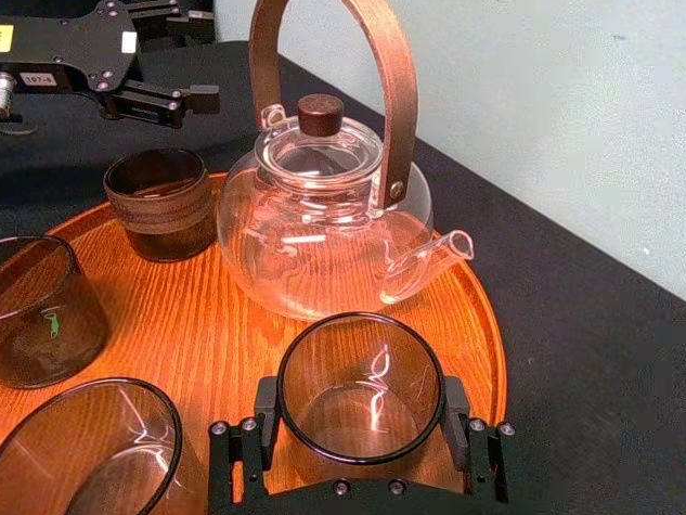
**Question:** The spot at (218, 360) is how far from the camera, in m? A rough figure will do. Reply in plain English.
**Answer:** The depth of the spot at (218, 360) is 0.26 m.

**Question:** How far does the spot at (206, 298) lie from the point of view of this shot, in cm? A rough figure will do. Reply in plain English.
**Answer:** From the viewpoint of this photo, the spot at (206, 298) is 29 cm away.

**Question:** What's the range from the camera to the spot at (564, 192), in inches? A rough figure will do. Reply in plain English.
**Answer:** The spot at (564, 192) is at a depth of 14 in.

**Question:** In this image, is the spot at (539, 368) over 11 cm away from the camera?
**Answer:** Yes

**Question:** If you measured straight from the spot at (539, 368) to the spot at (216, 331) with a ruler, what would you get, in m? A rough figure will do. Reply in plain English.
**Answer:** Between the spot at (539, 368) and the spot at (216, 331), the distance is 0.20 m.

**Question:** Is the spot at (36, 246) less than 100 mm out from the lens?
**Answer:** No

